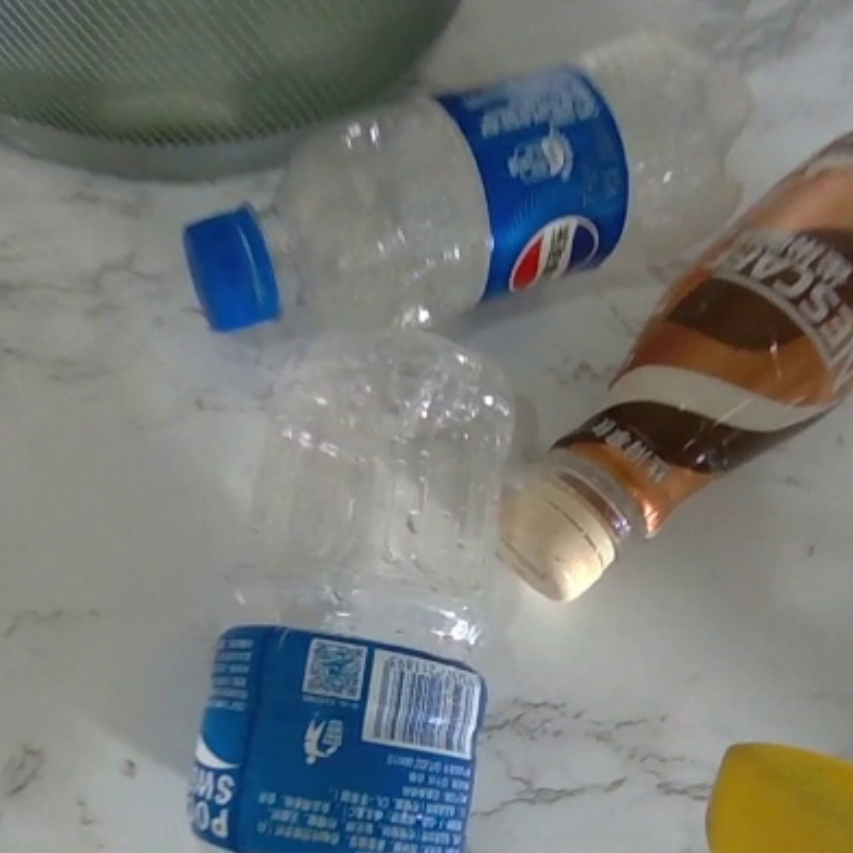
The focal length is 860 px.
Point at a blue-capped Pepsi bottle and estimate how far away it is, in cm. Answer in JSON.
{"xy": [495, 183], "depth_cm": 21.2}
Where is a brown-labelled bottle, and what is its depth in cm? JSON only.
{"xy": [756, 327], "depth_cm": 21.9}
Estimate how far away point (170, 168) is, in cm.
25.2
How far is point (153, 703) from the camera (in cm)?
22.5
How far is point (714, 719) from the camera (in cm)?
24.9
